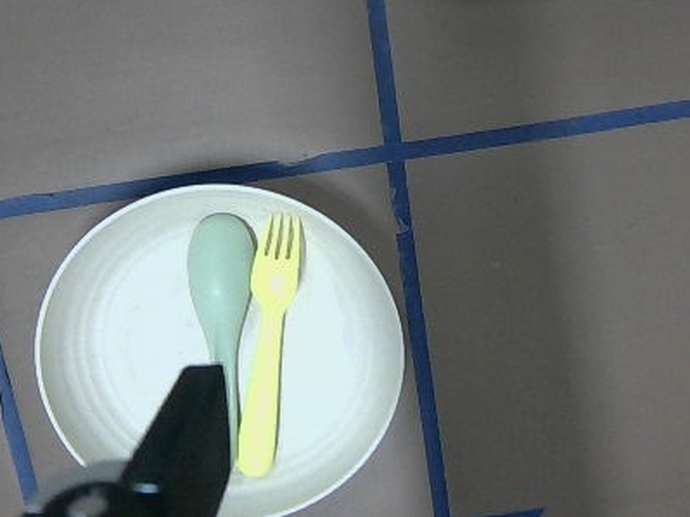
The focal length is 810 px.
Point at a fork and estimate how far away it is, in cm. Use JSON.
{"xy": [275, 275], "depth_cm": 47.7}
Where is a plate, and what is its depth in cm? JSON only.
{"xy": [116, 334], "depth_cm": 49.9}
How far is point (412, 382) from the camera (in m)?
0.507
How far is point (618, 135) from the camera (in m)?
0.479
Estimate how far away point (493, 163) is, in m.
0.482
